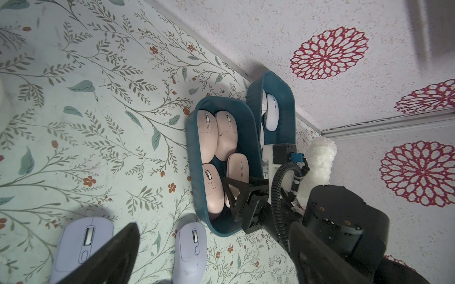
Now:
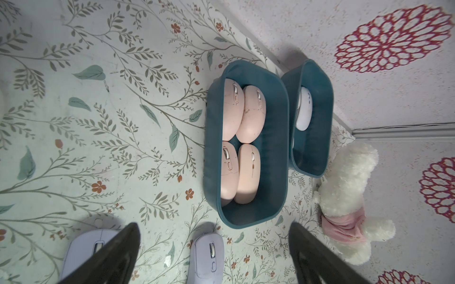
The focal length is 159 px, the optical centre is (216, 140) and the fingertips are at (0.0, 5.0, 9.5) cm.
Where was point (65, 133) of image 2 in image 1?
[60, 135]
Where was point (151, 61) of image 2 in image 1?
[133, 76]
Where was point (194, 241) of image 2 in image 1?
[179, 230]
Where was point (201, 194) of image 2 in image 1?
[183, 188]
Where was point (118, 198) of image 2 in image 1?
[107, 191]
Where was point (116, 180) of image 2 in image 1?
[105, 175]
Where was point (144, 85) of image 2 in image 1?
[128, 95]
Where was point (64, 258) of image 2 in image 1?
[58, 245]
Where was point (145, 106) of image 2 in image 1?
[130, 112]
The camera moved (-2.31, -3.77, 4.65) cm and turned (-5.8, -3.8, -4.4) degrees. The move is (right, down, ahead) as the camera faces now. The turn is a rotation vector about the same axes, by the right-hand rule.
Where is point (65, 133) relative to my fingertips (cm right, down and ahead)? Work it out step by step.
Same point in image 1: (60, 135)
Lens distortion: small
Without the rotation = (60, 135) rotated by (5.8, 3.8, 4.4) degrees = (79, 109)
Disparity in y = 109 - 133 = -24 px
Pixels from centre = 109 - 140 = -31 px
Depth = (focal length * move down - pixels from centre * move ahead) / disparity = (159 * (-3.77) - (-31) * 4.65) / (-24) = (-599.43 - (-144.15)) / (-24) = -455.28 / (-24) = 19.0 cm
Right of the camera = (x - centre x) * depth / focal length = (65 - 216) * 19.0 / 159 = -18.0 cm
Down from the camera = (y - centre y) * depth / focal length = (133 - 140) * 19.0 / 159 = -0.8 cm
From the fingertips = (right, down, depth) - fingertips = (-18.0, -0.8, 19.0) - (0.0, 5.0, 9.5) = (-18.0, -5.8, 9.5) cm
Between the fingers? no
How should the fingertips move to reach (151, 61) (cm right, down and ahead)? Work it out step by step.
Same point in image 1: (133, 76)
Lens distortion: small
Without the rotation = (133, 76) rotated by (5.8, 3.8, 4.4) degrees = (148, 53)
Disparity in y = 53 - 61 = -8 px, too small to triangulate
Depth: about 24.0 cm
Right of the camera: about -9.9 cm
Down from the camera: about -11.2 cm
From the fingertips = (right, down, depth) - fingertips = (-9.9, -11.2, 24.0) - (0.0, 5.0, 9.5) = (-9.9, -16.2, 14.5) cm
Between the fingers? no
